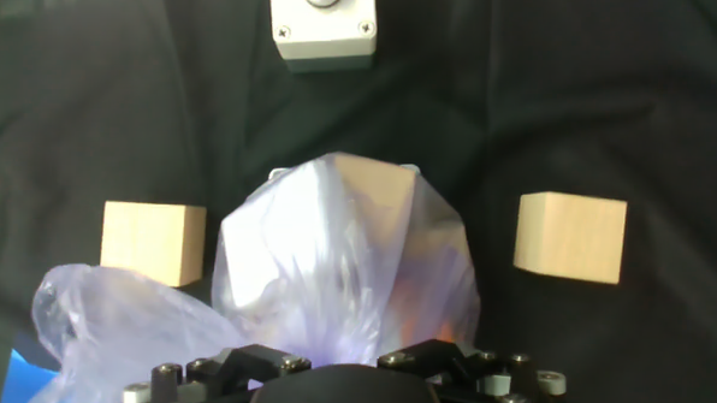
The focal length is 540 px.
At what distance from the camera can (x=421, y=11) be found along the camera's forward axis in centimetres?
46.0

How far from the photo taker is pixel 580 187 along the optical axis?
1.488 feet

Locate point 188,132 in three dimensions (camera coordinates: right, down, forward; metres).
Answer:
(-0.143, -0.058, 0.455)

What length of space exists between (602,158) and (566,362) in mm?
171

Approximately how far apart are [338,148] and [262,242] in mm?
142

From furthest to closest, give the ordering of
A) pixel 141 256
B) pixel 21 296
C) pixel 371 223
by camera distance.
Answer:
pixel 21 296 > pixel 141 256 > pixel 371 223

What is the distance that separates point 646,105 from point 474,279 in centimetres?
21.0

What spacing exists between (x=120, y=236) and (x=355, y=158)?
7.17 inches

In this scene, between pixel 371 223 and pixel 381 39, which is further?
pixel 381 39

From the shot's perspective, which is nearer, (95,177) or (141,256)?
(141,256)

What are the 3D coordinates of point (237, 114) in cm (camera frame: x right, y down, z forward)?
(-10.2, -7.3, 45.6)

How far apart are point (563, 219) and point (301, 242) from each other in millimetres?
200

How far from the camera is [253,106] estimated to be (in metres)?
0.457

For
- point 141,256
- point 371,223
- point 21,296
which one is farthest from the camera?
point 21,296

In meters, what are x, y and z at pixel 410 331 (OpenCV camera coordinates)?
(0.032, 0.080, 0.336)

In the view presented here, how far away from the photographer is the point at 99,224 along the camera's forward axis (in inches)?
17.77

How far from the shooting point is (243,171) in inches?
17.91

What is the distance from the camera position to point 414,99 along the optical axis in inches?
17.99

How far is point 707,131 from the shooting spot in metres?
0.455

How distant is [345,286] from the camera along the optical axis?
30.7 centimetres

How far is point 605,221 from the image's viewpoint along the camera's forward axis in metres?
0.401

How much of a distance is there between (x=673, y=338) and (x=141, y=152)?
46.4cm
